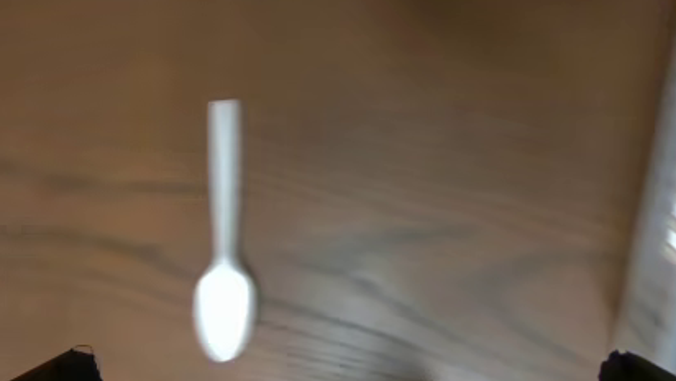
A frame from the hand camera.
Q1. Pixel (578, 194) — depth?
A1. Roughly 31.5 centimetres from the viewpoint.

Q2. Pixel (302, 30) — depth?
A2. Roughly 33.3 centimetres from the viewpoint.

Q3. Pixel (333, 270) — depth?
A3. Roughly 34.5 centimetres from the viewpoint.

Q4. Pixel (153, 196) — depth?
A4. Roughly 36.1 centimetres from the viewpoint.

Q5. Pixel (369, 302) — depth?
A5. Roughly 34.4 centimetres from the viewpoint.

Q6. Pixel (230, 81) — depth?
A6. Roughly 34.4 centimetres from the viewpoint.

